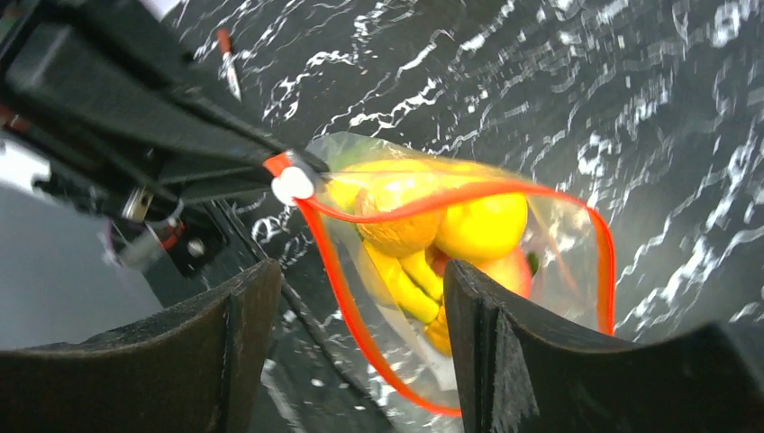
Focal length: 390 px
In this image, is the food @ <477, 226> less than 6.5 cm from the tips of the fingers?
no
